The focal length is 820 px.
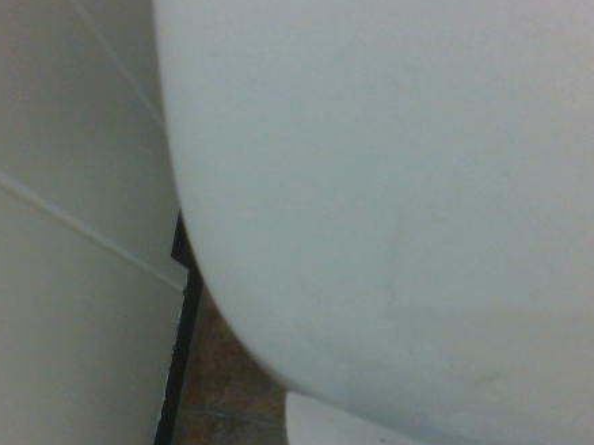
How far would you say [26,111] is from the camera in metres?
0.46

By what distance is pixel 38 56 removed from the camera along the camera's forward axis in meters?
0.46

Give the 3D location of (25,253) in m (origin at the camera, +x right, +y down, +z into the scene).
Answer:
(-0.156, 0.018, 0.468)

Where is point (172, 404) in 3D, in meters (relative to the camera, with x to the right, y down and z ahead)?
(-0.132, 0.194, 0.871)

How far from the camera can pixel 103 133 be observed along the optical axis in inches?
22.37

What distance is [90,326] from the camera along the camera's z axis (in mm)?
592

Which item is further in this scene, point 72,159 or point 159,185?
point 159,185

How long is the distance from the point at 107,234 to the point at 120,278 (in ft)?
0.18

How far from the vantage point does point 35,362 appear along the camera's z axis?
50.5 cm

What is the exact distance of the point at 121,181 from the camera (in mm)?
617

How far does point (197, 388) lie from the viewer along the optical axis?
3.055 feet

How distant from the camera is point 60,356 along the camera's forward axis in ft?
1.78

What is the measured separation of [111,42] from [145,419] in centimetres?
38.1

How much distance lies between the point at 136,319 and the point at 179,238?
11.7 cm

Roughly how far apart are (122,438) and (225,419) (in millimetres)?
223

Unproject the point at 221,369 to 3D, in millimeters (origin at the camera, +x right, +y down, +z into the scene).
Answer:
(-86, 168, 934)

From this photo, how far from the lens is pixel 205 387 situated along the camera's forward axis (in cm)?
93.1

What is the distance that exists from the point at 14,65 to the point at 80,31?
0.09 m

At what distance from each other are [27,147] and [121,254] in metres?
0.19
